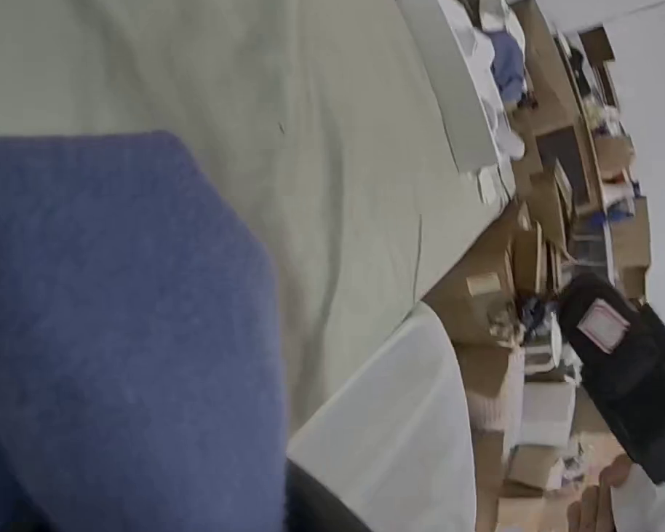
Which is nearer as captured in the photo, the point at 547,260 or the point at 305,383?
the point at 305,383

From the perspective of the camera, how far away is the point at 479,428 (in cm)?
146.5

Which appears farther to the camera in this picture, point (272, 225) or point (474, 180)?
point (474, 180)

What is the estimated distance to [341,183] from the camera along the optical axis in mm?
320

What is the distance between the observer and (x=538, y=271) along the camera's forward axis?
1263 millimetres

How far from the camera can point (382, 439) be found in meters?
0.313

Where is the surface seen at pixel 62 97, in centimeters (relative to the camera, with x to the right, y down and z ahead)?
(-11.8, -7.9, 14.8)

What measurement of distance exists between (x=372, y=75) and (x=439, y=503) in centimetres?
40.1

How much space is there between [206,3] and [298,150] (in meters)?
0.120

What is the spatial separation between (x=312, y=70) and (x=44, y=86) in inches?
8.67

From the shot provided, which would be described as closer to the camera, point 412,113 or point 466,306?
point 412,113

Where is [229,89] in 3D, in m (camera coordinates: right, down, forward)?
(-0.059, -0.109, 0.236)

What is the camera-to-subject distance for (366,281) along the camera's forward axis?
1.091 feet

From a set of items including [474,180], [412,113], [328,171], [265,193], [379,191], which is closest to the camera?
[265,193]

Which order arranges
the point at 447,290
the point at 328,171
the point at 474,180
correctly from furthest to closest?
the point at 447,290 → the point at 474,180 → the point at 328,171

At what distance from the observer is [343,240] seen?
12.27 inches

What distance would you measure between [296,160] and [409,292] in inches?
7.14

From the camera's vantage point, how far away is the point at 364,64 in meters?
0.395

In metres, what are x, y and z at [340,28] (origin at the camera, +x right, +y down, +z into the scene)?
(0.022, -0.230, 0.371)

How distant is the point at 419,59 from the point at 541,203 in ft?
3.743

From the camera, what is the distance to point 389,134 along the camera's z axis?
1.338 ft

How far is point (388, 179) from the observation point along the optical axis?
38.8 cm

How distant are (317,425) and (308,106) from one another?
22.8cm
